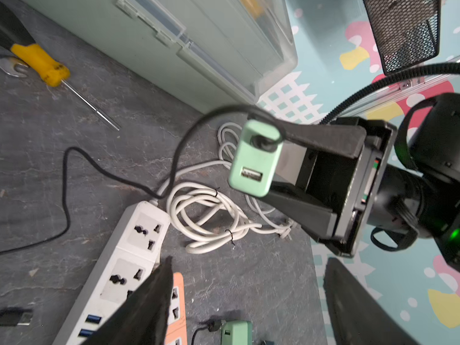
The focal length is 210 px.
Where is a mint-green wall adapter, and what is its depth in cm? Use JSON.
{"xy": [257, 153], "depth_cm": 12.3}
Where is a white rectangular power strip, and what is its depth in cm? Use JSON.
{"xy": [126, 261], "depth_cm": 21.8}
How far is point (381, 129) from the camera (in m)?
0.150
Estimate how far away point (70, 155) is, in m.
0.234
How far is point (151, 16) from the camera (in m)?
0.239
